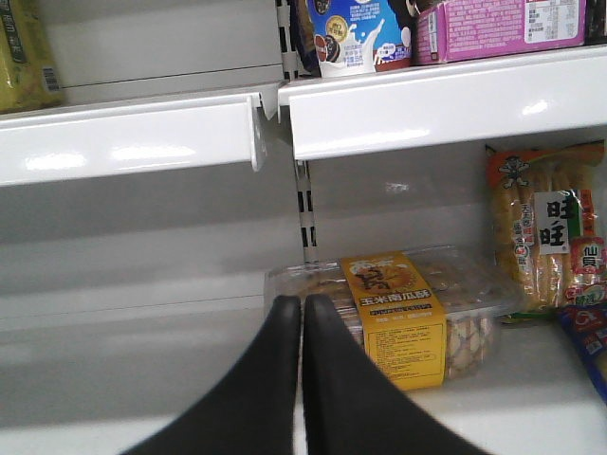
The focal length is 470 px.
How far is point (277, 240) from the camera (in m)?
0.61
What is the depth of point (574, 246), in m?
0.51
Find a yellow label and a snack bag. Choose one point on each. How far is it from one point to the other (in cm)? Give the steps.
Yellow label: at (401, 313), depth ≈ 41.0 cm
Snack bag: at (546, 231), depth ≈ 51.6 cm
Difference across the image ≈ 19.2 cm
Depth difference = 51.6 - 41.0 = 10.6 cm
Total distance = √(difference across the image² + depth difference²) = √(19.2² + 10.6²) = 21.9 cm
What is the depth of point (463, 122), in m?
0.20
